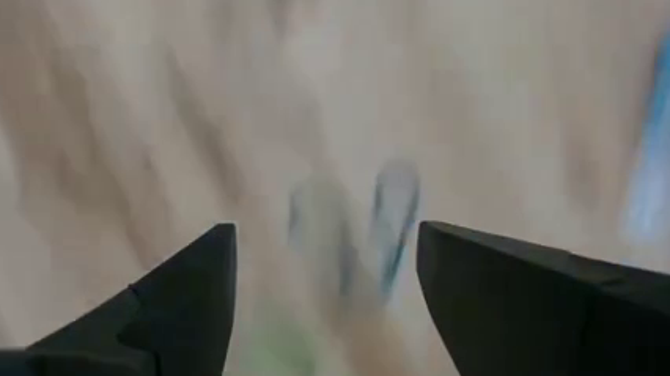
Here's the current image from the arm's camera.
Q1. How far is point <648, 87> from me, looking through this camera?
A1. Approximately 0.342 m

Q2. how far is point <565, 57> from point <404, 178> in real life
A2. Approximately 0.125 m

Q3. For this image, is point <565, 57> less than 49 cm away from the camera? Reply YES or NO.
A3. YES

